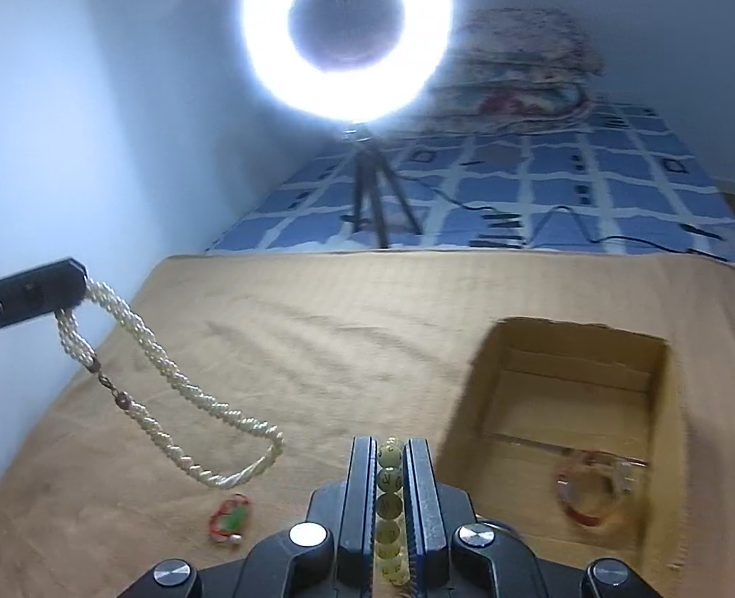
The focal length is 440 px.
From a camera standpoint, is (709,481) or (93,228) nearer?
(709,481)

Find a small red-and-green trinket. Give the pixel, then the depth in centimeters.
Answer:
(231, 519), 33.9 centimeters

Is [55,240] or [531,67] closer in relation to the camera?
[55,240]

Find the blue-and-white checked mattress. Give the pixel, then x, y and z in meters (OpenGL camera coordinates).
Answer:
(593, 180), at (0.433, 0.236, -0.749)

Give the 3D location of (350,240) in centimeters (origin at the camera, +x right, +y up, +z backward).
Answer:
(-2.8, 9.6, -71.5)

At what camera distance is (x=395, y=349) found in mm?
473

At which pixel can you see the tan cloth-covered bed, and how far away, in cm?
[308, 323], 54.3 cm

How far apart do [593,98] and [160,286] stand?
1059mm

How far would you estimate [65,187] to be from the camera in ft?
1.831

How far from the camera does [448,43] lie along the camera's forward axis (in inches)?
36.62

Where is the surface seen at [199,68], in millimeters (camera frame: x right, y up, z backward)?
(-352, 490, -786)

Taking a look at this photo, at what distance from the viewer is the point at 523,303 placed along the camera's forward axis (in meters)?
0.485

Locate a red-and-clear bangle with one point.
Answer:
(586, 491)

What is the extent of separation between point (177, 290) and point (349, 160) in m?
0.599

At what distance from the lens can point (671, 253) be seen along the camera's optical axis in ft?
1.609

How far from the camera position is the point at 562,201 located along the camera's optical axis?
70.2 cm

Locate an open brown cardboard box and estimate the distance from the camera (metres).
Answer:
(661, 409), 0.299 metres

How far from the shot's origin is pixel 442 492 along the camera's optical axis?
92 mm

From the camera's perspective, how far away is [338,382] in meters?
0.453

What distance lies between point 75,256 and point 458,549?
28.39 inches

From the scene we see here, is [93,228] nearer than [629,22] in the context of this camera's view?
Yes

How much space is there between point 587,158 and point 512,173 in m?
0.188

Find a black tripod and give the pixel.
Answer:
(367, 169)
